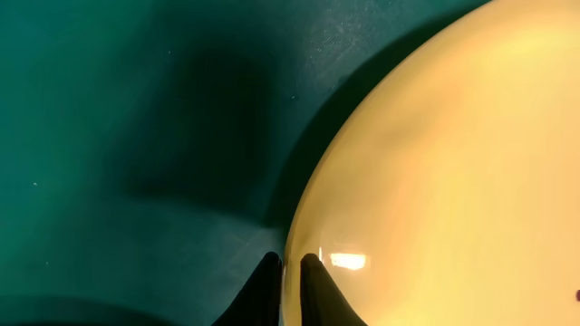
For a grab at the centre of this view, which way would the grab be too far relative to the turquoise tray at (108, 108), right or left?
Options: right | left
right
In a per-half count of items, which half's total, right or left, does the turquoise tray at (108, 108) add to?
Options: right | left
left
